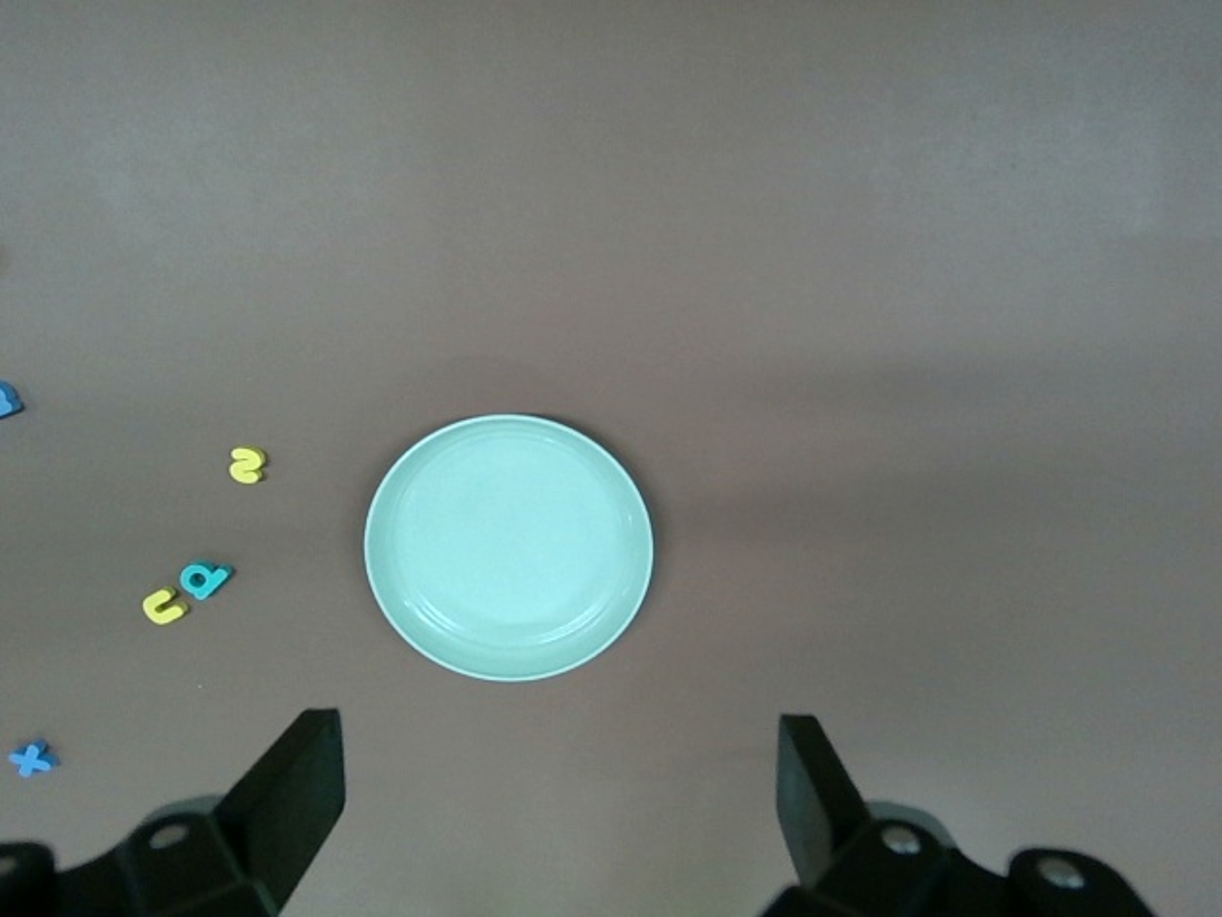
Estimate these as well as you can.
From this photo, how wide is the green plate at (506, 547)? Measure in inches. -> Approx. 7.8 in
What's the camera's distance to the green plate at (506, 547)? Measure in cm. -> Approx. 53.1 cm
